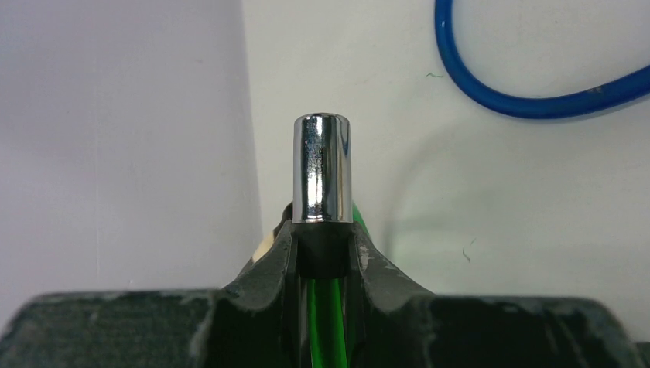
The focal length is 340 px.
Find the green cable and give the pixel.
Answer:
(326, 324)

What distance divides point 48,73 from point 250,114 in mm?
295

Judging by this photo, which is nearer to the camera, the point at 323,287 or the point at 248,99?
the point at 323,287

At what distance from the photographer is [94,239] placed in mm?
481

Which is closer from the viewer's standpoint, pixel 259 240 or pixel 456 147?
pixel 456 147

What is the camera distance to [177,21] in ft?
1.973

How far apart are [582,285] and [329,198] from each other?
0.511ft

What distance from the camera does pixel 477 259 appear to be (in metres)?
0.227

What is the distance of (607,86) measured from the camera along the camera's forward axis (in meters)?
0.156

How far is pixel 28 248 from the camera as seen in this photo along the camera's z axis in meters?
0.444

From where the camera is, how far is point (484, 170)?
221 mm

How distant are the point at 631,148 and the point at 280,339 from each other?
7.20 inches

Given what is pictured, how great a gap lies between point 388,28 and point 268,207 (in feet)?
1.123

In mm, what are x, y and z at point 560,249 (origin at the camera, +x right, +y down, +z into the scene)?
(131, 36, 182)

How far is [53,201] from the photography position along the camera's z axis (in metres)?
0.465

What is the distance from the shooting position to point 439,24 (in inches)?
9.40

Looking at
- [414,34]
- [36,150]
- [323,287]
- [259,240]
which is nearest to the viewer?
[323,287]

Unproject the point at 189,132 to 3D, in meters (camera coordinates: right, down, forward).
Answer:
(-0.233, -0.088, 0.576)
